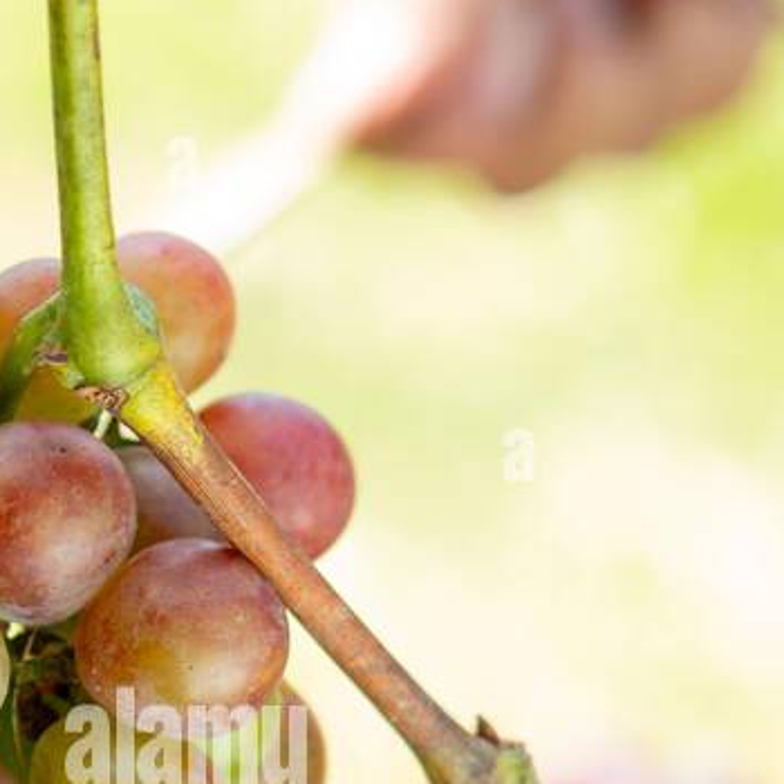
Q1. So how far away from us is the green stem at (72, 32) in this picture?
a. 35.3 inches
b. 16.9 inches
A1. b. 16.9 inches

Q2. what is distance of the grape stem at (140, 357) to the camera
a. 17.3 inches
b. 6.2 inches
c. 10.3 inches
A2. a. 17.3 inches

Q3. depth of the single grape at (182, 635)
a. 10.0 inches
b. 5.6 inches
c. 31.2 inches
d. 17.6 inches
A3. d. 17.6 inches

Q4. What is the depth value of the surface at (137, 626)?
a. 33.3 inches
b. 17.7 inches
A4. b. 17.7 inches

